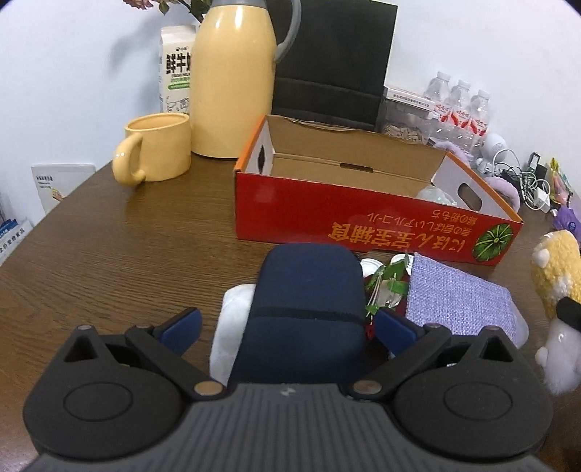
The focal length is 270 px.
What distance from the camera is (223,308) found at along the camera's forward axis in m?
0.18

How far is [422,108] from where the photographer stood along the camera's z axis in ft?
1.36

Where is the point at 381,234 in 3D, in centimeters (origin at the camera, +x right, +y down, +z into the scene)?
(8.7, -0.8, 24.6)

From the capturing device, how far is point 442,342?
7.9cm

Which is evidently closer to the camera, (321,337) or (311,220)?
(321,337)

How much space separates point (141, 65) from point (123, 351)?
747 millimetres

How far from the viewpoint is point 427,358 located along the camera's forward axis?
0.07 meters

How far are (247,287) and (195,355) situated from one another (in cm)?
6.5

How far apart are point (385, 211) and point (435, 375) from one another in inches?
7.35

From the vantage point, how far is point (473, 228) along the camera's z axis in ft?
0.77

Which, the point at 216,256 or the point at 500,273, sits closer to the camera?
the point at 216,256

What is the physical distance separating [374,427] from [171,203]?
0.31 meters

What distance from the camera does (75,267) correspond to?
0.648 ft

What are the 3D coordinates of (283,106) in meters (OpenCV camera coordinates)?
(-0.012, -0.271, 0.492)

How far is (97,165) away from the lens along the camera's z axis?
2.328 ft

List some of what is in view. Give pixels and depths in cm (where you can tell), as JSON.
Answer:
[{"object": "white cloth", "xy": [232, 312], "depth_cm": 18.2}, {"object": "red cardboard box", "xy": [363, 217], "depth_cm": 23.4}, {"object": "navy case", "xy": [309, 309], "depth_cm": 15.0}, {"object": "toy", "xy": [556, 291]}]

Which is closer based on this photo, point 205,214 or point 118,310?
point 118,310

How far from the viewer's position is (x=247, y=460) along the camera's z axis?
0.04 meters
